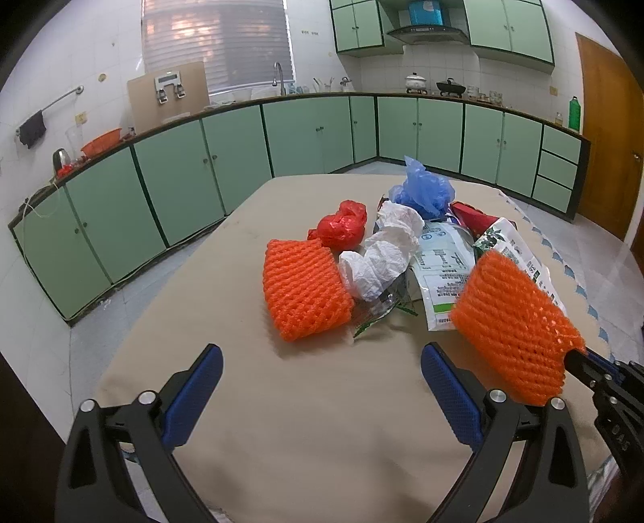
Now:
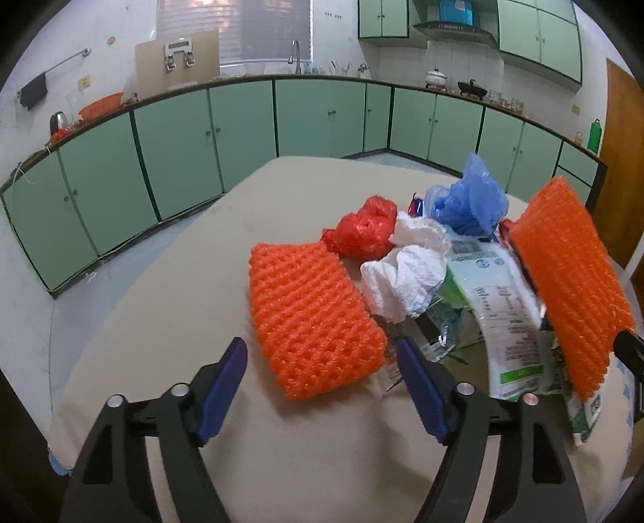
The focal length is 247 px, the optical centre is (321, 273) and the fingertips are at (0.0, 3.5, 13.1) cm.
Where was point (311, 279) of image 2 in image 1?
[305, 262]
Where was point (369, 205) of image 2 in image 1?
[342, 208]
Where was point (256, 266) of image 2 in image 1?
[269, 254]
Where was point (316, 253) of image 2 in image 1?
[312, 246]
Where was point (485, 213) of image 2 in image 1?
[425, 200]
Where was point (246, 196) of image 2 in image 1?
[249, 213]
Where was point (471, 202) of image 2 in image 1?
[411, 193]
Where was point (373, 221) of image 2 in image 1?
[344, 218]
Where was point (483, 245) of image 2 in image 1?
[432, 224]
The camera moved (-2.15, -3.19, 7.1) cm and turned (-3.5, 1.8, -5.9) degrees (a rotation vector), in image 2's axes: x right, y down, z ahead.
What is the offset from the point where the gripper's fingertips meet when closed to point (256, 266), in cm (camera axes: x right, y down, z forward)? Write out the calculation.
In image 1: (269, 254)
Lens distortion: small
With the camera's turn undone = (269, 254) rotated by (3.5, -1.8, 5.9) degrees = (263, 233)
Shift in y = 233 − 266 = -33 px
Pixels from centre = 233 − 273 = -40 px
Depth = (focal length × move down − pixels from centre × move ahead) / shift = (247 × (-3.19) − (-40) × 7.1) / (-33) = (-787.93 − (-284)) / (-33) = -503.93 / (-33) = 15.3 cm
Right of the camera = (x − centre x) × depth / focal length = (256 − 321) × 15.3 / 247 = -4.0 cm
Down from the camera = (y − centre y) × depth / focal length = (266 − 273) × 15.3 / 247 = -0.4 cm
From the fingertips = (right, down, depth) − fingertips = (-4.0, -0.4, 15.3) − (0.0, 3.5, 13.1) = (-4.0, -3.9, 2.2) cm
Between the fingers? no
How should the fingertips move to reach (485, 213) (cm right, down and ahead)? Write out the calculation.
In image 1: (425, 200)
Lens distortion: too large to triangulate
Depth ≈ 17.1 cm
Right of the camera ≈ 13.9 cm
Down from the camera ≈ -5.1 cm
From the fingertips = (right, down, depth) − fingertips = (13.9, -5.1, 17.1) − (0.0, 3.5, 13.1) = (13.9, -8.6, 4.0) cm
Between the fingers? no
